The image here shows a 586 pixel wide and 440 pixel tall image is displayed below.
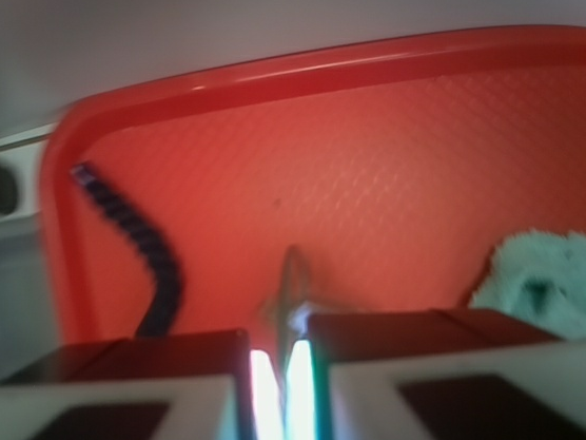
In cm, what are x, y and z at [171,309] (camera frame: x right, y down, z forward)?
(-7.9, 5.8, 22.1)

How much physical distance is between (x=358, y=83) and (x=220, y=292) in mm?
156

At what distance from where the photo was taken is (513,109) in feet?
0.697

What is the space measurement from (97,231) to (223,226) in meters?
0.089

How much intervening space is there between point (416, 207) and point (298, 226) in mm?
74

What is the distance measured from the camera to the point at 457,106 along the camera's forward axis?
8.38 inches

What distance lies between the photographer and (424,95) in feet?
0.699

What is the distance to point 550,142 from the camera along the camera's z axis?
0.694ft

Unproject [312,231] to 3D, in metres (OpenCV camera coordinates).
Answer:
(0.012, 0.007, 0.219)

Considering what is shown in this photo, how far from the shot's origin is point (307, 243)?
0.720ft

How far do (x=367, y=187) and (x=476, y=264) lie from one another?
8.4 cm

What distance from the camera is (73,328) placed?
21.7 centimetres

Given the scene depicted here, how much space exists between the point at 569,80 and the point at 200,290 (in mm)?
269

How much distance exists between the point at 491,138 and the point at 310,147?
0.367ft

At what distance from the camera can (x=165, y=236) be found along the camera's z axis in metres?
0.223

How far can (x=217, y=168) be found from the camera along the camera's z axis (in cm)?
22.1

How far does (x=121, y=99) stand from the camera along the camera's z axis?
21.4cm

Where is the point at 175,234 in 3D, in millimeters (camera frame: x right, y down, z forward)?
(-76, 9, 223)
